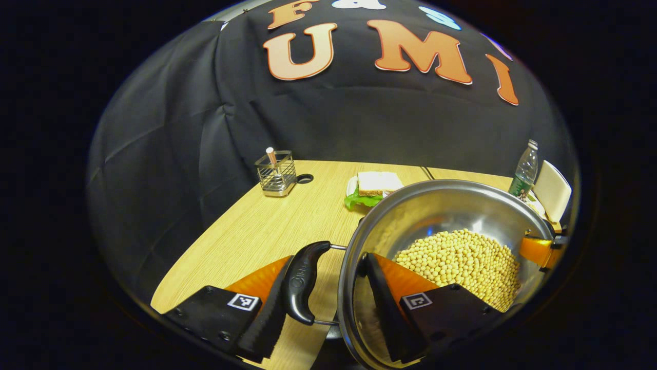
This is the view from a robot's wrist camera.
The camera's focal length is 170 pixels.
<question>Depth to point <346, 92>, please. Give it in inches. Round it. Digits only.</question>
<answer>18</answer>
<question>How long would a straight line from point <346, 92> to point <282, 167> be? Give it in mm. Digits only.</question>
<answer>339</answer>
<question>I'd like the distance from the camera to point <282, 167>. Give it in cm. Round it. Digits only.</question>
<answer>42</answer>
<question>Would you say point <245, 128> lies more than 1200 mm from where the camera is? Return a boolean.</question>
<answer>false</answer>
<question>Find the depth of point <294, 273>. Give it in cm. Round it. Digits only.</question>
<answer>10</answer>
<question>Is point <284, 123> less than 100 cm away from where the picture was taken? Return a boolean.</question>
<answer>true</answer>
